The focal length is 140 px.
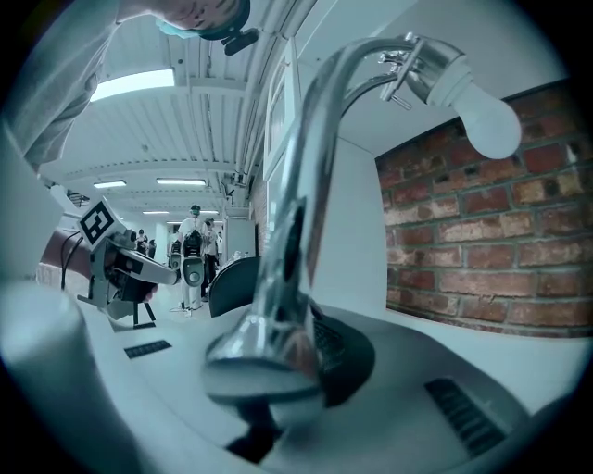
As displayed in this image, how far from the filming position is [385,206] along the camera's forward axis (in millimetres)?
385

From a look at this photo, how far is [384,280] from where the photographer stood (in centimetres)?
29.8

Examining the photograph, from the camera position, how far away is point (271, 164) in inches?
15.47

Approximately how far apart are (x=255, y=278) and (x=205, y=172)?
341.9 cm

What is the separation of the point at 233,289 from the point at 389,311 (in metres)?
0.48

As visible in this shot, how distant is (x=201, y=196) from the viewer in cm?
382.8

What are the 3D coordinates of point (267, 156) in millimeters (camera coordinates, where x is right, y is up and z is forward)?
(-105, 276, 450)

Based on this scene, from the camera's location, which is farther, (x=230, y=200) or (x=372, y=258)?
(x=230, y=200)

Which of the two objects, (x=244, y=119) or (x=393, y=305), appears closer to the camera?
(x=393, y=305)

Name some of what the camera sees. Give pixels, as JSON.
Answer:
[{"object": "bulb", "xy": [491, 129]}, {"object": "stem", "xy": [296, 185]}]

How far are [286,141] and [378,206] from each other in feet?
0.89

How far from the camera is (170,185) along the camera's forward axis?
120.95 inches

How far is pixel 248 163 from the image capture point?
227.2cm

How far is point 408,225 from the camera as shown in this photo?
1.062 ft

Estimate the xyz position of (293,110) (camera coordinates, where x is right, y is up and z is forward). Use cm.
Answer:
(-0.8, 25.8, 23.3)

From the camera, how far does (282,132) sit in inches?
11.64

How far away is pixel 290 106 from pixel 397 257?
18.80 inches

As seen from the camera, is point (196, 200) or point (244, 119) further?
point (196, 200)
